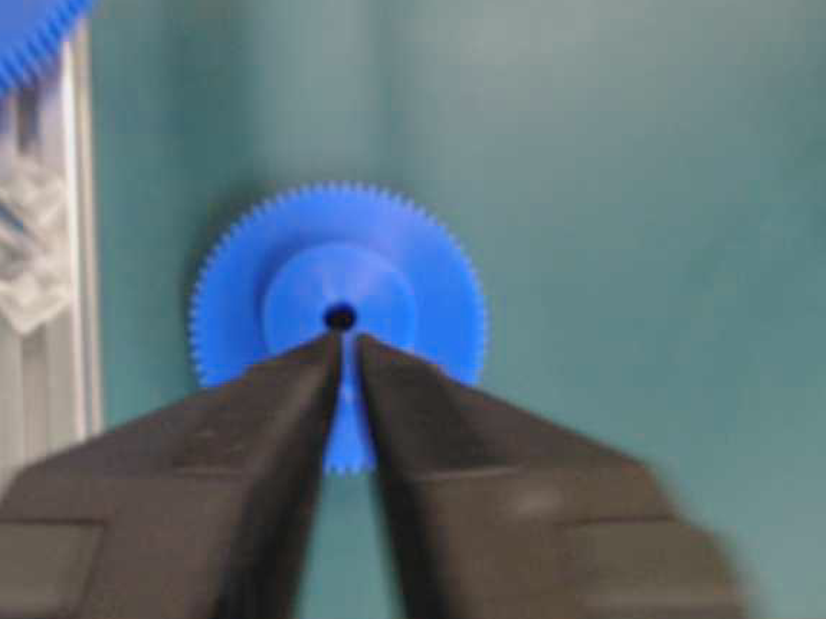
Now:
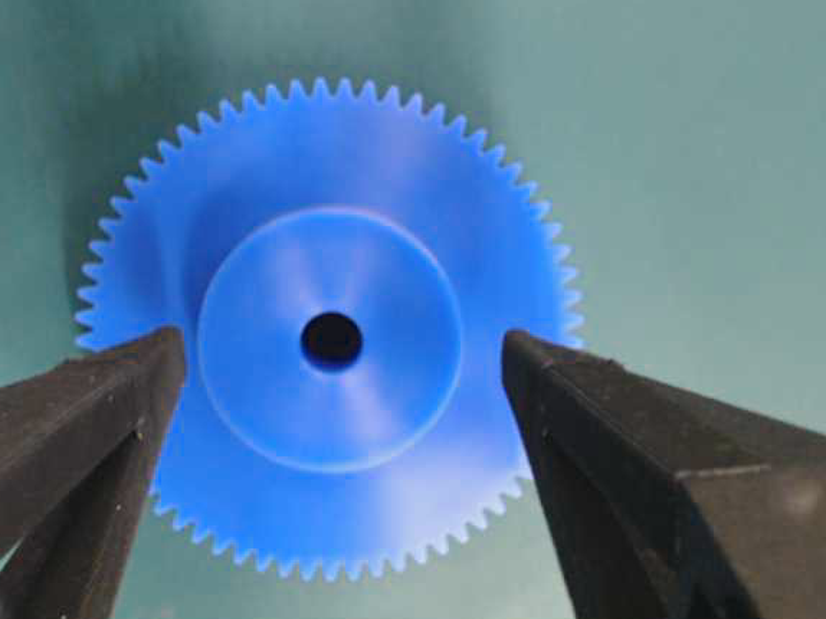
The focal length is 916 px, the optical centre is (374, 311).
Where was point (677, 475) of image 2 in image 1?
on the gripper
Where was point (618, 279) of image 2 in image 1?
[516, 338]
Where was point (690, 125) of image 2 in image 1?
[551, 249]
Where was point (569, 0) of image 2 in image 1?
[477, 184]
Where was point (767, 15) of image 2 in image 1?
[591, 189]
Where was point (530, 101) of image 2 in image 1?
[457, 237]
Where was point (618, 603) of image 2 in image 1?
on the gripper
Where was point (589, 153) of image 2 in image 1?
[494, 265]
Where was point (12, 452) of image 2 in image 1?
on the gripper
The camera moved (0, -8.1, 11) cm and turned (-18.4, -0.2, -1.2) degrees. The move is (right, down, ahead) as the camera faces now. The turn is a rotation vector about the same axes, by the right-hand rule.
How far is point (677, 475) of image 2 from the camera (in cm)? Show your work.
Match in image 1: it moves with the camera, so can't triangulate
Estimated depth: about 9.6 cm
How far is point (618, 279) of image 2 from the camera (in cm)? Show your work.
Match in image 1: (516, 338)
Lens distortion: small
With the camera's turn undone = (516, 338) rotated by (18.4, 0.2, 1.2) degrees = (528, 39)
Disparity in y = 39 - 279 = -240 px
Pixels from centre = 39 - 311 = -272 px
Depth = (focal length * move down - pixels from centre * move ahead) / disparity = (916 * (-8.1) - (-272) * 11) / (-240) = (-7419.6 - (-2992)) / (-240) = -4427.6 / (-240) = 18.4 cm
